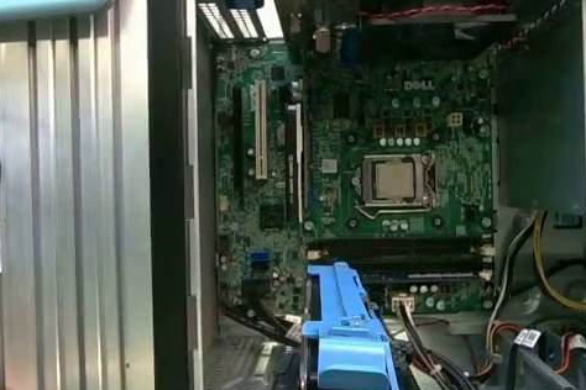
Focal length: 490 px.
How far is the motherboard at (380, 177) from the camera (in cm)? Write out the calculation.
True span ≈ 24.3 cm
Endpoints: (218, 179), (493, 177)
Span in pixels = √((493 - 218)² + (179 - 177)²) = 275 px
Distance = focal length · true span / span in pixels = 490 · 24.3 / 275 = 43.3 cm
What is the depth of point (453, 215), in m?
0.432
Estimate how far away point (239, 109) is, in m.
0.428
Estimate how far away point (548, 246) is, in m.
0.439
